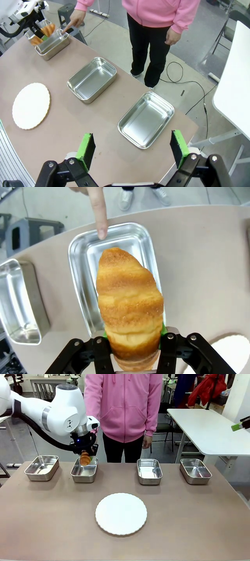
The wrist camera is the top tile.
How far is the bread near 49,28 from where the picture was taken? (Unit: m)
0.55

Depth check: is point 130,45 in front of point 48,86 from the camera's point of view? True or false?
False

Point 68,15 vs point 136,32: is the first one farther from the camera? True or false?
True

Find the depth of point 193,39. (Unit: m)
1.99

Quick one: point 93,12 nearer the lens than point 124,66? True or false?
False

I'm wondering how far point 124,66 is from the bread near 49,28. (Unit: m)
1.26

